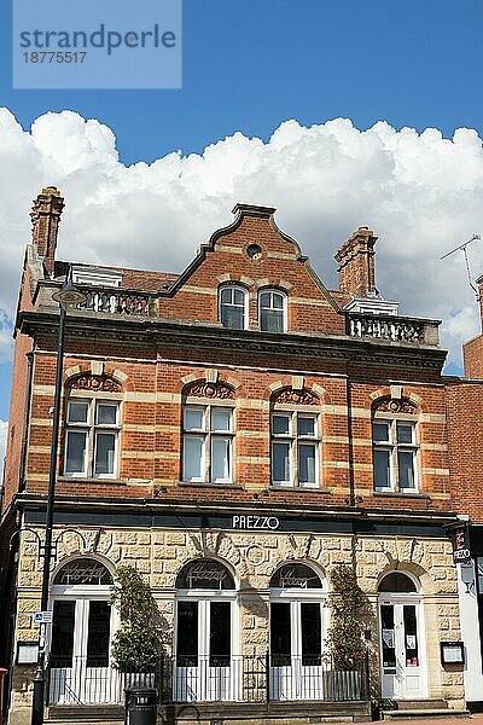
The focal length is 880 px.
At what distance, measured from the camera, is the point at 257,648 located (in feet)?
69.4

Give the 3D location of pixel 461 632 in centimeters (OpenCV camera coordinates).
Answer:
(570, 699, 2273)

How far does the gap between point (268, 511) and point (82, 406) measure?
5.33 m

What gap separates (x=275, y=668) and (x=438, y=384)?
9.03 m

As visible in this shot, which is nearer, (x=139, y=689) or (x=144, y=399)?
(x=139, y=689)

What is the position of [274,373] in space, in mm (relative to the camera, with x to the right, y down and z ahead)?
(878, 303, 23219)

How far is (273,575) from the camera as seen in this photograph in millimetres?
21938

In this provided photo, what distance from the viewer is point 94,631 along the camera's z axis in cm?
2047

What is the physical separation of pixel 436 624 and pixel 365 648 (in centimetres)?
216

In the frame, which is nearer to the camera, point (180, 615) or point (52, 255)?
point (180, 615)

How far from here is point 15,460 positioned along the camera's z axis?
24969 mm

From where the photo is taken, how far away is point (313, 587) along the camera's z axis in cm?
2228

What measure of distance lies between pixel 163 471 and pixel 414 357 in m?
7.93

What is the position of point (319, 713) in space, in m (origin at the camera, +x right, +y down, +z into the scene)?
(1.82, 8.22, 20.58)

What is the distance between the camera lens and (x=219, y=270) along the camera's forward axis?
23531 mm

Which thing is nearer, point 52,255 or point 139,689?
point 139,689

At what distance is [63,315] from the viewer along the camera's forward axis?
1802 centimetres

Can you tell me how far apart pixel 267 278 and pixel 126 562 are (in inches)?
330

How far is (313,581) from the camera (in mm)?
22328

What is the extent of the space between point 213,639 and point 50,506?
255 inches

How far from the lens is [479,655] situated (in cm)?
2275
